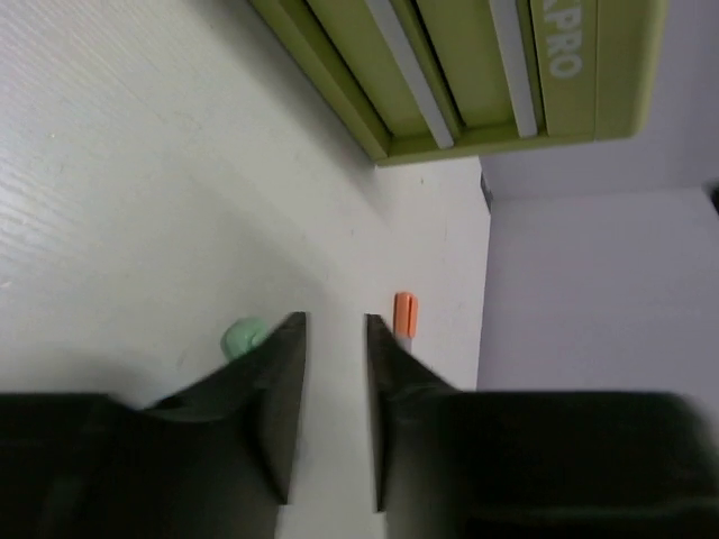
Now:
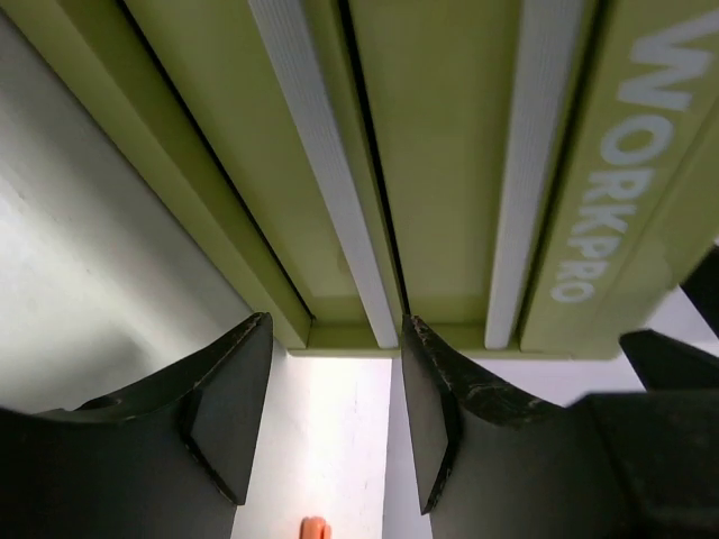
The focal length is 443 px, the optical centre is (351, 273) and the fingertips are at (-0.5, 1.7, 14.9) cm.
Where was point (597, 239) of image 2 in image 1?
[565, 11]
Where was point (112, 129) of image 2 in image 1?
out of view
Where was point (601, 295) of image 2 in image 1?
[591, 66]
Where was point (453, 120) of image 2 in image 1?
out of view
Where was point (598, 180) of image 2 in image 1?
out of view
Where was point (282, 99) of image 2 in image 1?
out of view
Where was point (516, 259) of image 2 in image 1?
[515, 47]
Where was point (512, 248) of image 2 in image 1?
[508, 38]
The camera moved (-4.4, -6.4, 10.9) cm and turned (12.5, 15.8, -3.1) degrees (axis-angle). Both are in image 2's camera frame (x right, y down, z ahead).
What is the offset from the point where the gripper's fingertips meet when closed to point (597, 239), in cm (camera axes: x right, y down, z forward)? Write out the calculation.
Match in image 1: (565, 11)
Lens distortion: small
With the camera's turn undone = (565, 11) rotated by (-12.5, -15.8, 3.1) degrees = (426, 151)
Disparity in x = 426 - 597 = -171 px
Pixels from centre = 426 - 351 = 75 px
Depth = (focal length * move right - pixels from centre * move ahead) / disparity = (443 * (-4.4) - 75 * 10.9) / (-171) = (-1949.2 - 817.5) / (-171) = -2766.7 / (-171) = 16.2 cm
Right of the camera = (x - centre x) * depth / focal length = (597 - 351) * 16.2 / 443 = 9.0 cm
Down from the camera = (y - centre y) * depth / focal length = (239 - 273) * 16.2 / 443 = -1.2 cm
From the fingertips = (right, down, depth) - fingertips = (9.0, -1.2, 16.2) - (-0.5, 1.7, 14.9) = (9.5, -2.9, 1.3) cm
Between the fingers? no
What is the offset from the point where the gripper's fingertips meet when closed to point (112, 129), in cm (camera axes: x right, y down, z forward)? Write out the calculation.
Match in image 1: out of view, so can't triangulate
Depth: about 13.9 cm
Right of the camera = (x - centre x) * depth / focal length = (112 - 351) * 13.9 / 443 = -7.5 cm
Down from the camera = (y - centre y) * depth / focal length = (129 - 273) * 13.9 / 443 = -4.5 cm
From the fingertips = (right, down, depth) - fingertips = (-7.5, -4.5, 13.9) - (-0.5, 1.7, 14.9) = (-7.0, -6.2, -1.0) cm
Between the fingers? no
